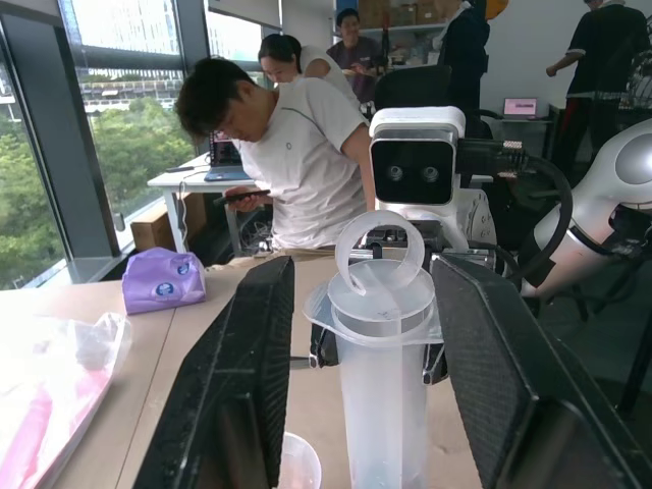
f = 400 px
> Could you work out the distance between the spot at pixel (152, 397) and the spot at pixel (153, 325)? I need it in m.
0.146 metres
> what depth is the spot at pixel (381, 337) at
I need it in m.
0.148 metres
> How much further from the lens than the spot at pixel (573, 361) is the spot at pixel (212, 69)? I need it in m.
0.881 metres
> For this image, determine the depth of the spot at pixel (153, 325). I need it in m.
0.567 metres
> From the spot at pixel (212, 69), how far is the spot at pixel (533, 301)? I need it in m.
0.871 metres
